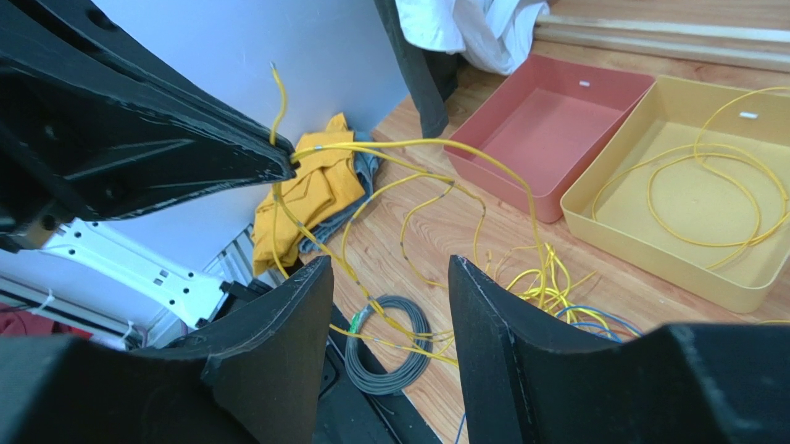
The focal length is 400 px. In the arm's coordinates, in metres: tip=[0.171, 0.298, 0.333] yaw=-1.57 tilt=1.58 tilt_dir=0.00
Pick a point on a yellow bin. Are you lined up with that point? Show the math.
Yellow bin: pixel (703, 207)
Going straight down, the gripper lands at: (549, 437)
Offset right in the picture ≈ 0.206 m
Offset up in the picture ≈ 0.194 m
Picture right, in the arm's axes = (cos(yaw), sin(yaw)) = (cos(-1.57), sin(-1.57)) = (0.001, -1.000)
Picture up, in the arm's axes = (-sin(yaw), cos(yaw)) = (1.000, 0.001)
Move = offset right × picture right + offset up × picture up = 0.206 × (0.001, -1.000) + 0.194 × (1.000, 0.001) = (0.194, -0.206) m
Target = tip + move = (0.171, 0.298) + (0.194, -0.206) = (0.365, 0.092) m
Distance to move = √(0.194² + (-0.206)²) = 0.283 m
Lined up (within 0.02 m)? 0.283 ≥ 0.02, so no
